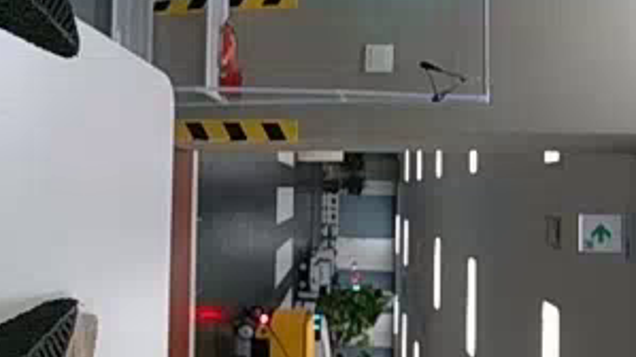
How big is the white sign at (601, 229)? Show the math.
True size ≈ 21.6 cm
Edges: (601, 215), (601, 251)
Size in the image = 251 − 215 = 36 px
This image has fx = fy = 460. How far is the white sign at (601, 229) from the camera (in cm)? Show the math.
Depth = focal length × true size ÷ size in the image = 460 × 21.6 ÷ 36 = 276.0 cm
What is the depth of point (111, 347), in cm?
46.3
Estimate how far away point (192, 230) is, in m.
3.232
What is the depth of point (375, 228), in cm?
1407.1
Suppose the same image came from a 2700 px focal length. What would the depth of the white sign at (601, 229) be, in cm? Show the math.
Depth = focal length × true size ÷ size in the image = 2700 × 21.6 ÷ 36 = 1620.0 cm
